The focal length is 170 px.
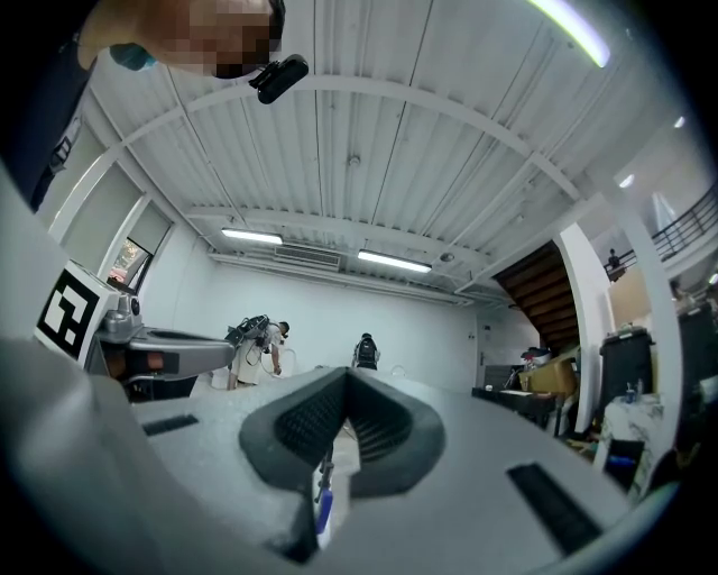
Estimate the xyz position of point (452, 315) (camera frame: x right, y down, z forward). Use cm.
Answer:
(241.6, 63.7, 362.7)

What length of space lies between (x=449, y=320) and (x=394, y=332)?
1.406 meters

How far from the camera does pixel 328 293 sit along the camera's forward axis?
11.676 ft

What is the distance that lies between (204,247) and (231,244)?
0.647m

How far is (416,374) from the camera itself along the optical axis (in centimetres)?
315.2

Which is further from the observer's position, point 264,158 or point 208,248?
point 208,248

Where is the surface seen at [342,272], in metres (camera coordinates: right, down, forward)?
(-0.174, -0.356, 3.824)

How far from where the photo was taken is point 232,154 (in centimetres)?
139.8

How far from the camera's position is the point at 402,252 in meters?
2.755

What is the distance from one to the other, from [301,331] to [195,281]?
262.0 centimetres

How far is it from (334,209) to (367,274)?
6.273 feet

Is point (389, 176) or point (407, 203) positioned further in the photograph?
point (407, 203)

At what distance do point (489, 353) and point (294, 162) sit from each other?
209.29 inches

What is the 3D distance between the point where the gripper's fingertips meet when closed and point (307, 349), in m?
3.367

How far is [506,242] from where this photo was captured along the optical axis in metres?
1.923

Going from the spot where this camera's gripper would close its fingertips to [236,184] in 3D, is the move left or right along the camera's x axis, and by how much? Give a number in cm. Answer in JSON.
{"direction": "left", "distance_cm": 153.8}

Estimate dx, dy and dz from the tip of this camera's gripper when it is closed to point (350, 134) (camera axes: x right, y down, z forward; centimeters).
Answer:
(1.0, -141.2, 108.9)

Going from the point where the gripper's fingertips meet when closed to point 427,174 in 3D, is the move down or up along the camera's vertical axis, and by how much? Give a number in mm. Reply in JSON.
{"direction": "up", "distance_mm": 1187}

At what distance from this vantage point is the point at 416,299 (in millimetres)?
3678

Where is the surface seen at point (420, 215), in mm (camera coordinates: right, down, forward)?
(879, -920, 1953)

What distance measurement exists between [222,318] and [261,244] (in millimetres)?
1842

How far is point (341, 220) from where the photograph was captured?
7.474ft

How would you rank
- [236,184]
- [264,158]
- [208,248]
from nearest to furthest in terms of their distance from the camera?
[264,158] < [236,184] < [208,248]

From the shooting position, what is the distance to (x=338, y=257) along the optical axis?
2943 mm

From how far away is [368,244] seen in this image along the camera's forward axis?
8.926 ft

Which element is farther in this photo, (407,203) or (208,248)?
(208,248)

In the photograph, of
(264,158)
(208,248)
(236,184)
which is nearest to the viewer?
(264,158)
